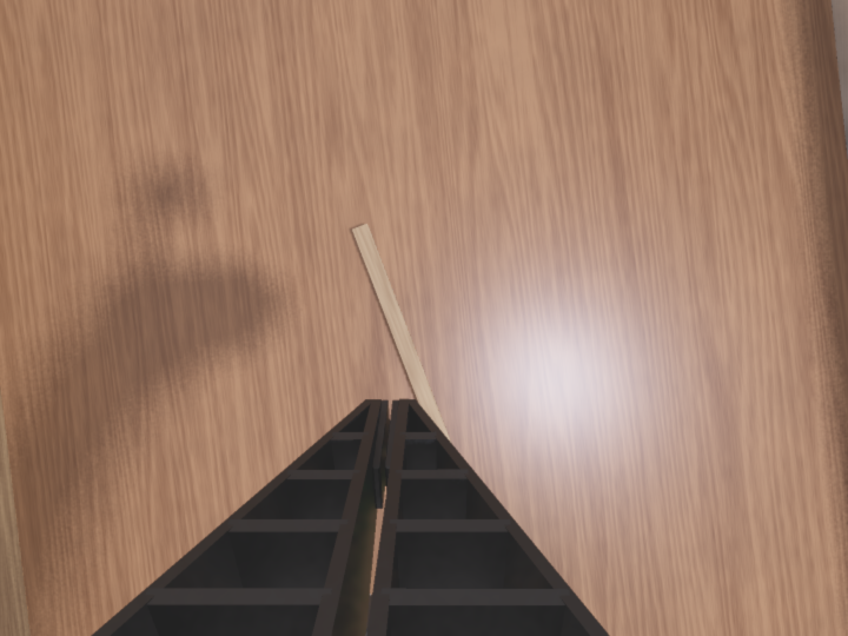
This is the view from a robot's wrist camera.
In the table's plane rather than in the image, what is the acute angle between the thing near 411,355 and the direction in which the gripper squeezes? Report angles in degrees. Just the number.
70
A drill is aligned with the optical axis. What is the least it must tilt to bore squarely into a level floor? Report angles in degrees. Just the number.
1
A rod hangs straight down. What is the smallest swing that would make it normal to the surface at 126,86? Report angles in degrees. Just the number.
0
